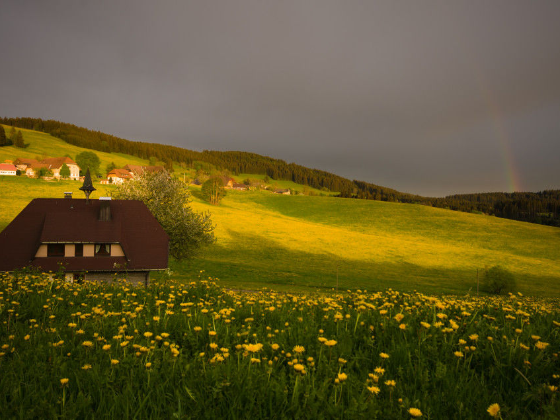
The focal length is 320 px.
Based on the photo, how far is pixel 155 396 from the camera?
9.68 ft

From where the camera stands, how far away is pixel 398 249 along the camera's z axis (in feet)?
221

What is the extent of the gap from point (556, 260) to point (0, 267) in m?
94.9

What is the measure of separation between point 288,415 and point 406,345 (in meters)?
1.85

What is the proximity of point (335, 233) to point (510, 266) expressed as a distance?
36.2m

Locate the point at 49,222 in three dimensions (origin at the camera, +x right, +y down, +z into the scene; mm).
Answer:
(-21151, 1183, 29918)

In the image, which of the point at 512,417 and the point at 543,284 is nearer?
the point at 512,417

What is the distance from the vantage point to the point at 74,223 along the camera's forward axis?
30.5m

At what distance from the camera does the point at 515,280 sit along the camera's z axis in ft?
158

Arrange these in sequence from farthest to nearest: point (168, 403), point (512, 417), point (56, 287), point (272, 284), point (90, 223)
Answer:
point (272, 284)
point (90, 223)
point (56, 287)
point (168, 403)
point (512, 417)

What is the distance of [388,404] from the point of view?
2.64 m

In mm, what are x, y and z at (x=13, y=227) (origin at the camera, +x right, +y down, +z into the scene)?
(-24545, 1677, 30157)

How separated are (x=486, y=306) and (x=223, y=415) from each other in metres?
5.50

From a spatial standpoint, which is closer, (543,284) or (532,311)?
(532,311)

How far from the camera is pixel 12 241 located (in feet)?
96.5

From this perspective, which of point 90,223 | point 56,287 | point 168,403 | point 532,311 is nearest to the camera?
point 168,403

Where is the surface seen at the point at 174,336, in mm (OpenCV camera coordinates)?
(-1551, 1871, 4736)

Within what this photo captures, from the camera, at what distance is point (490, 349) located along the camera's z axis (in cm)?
366

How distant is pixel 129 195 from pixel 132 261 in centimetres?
1479

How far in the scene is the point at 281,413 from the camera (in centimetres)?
256

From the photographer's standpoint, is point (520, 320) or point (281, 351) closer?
point (281, 351)

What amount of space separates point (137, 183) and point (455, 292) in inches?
1767

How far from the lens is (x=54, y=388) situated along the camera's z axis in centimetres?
323
